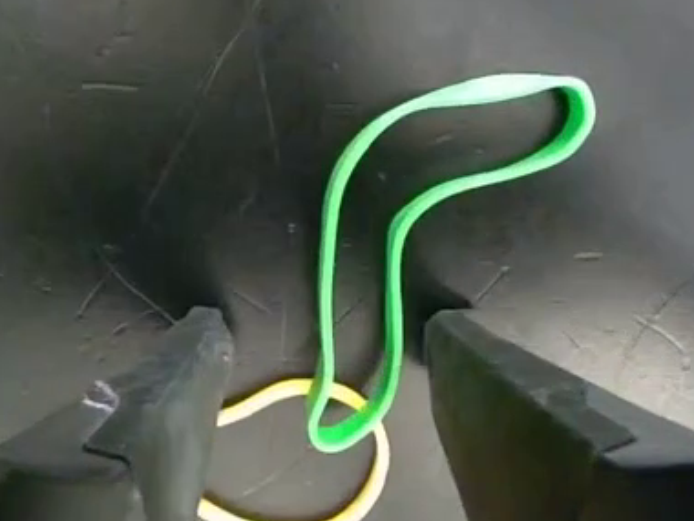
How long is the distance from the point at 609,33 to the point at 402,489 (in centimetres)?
8.5

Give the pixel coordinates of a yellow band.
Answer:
(309, 472)

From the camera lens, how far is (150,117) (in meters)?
0.086

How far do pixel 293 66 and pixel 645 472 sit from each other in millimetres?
66

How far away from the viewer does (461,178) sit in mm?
95

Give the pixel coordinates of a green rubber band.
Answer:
[399, 236]

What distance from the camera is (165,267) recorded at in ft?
0.309

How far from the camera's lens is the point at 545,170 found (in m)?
0.097

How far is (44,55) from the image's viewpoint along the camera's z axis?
0.081 meters

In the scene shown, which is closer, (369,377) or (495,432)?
(495,432)

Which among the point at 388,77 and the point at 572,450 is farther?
the point at 388,77

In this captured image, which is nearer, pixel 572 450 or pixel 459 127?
pixel 572 450

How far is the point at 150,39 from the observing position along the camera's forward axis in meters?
0.082

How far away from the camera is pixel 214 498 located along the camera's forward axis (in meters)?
0.111

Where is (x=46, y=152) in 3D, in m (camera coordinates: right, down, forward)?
(-0.046, -0.016, 0.086)

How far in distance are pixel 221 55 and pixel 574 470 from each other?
0.227ft

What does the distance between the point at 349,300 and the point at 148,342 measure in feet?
0.114

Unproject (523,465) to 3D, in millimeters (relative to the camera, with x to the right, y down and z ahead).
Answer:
(21, 25, 76)

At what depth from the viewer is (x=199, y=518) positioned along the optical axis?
111 mm
